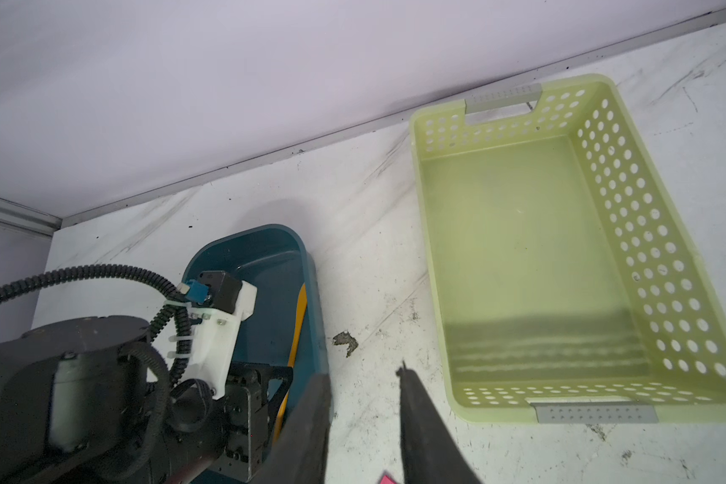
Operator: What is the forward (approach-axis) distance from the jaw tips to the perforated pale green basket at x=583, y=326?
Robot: Around 0.155 m.
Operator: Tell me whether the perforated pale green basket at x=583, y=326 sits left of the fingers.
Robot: No.
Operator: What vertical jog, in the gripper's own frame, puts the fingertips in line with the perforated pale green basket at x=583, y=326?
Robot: 0.137 m down.
